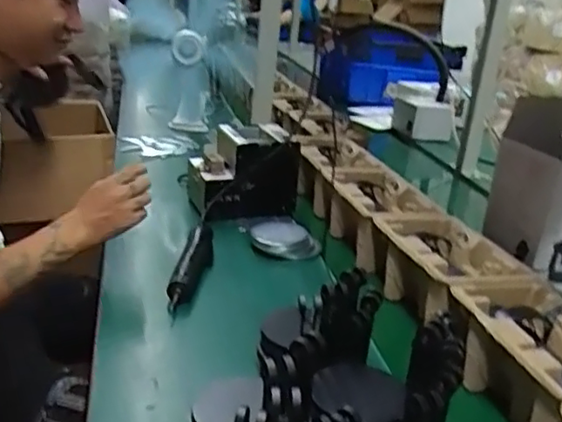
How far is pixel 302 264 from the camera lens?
1.025 metres

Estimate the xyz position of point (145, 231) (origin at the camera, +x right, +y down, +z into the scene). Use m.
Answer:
(-0.243, 0.037, 1.120)

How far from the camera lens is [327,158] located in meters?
1.272

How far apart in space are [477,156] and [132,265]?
0.903 meters

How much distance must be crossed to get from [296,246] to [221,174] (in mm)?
212

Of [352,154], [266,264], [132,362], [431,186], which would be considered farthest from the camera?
[431,186]

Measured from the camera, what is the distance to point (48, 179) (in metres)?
1.298

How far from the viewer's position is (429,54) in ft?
7.280

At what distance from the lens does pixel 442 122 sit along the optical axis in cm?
177.8

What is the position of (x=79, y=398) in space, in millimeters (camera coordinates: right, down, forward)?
(-295, 276, 920)

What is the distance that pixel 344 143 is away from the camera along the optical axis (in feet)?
4.260

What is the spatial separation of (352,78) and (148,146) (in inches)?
39.01

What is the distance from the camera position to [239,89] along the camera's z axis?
2048 mm

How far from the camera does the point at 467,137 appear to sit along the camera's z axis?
1.568m

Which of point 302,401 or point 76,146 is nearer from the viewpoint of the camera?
point 302,401

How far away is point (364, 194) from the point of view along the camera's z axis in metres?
1.037

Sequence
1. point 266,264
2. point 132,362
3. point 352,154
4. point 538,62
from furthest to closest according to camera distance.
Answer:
1. point 538,62
2. point 352,154
3. point 266,264
4. point 132,362

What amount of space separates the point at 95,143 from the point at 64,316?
419 mm

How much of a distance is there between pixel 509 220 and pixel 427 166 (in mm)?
982

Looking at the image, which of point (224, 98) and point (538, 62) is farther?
point (538, 62)

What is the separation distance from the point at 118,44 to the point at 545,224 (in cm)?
167.5

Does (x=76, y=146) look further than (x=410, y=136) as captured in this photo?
No

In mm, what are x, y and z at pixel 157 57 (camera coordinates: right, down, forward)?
(-361, -446, 1824)
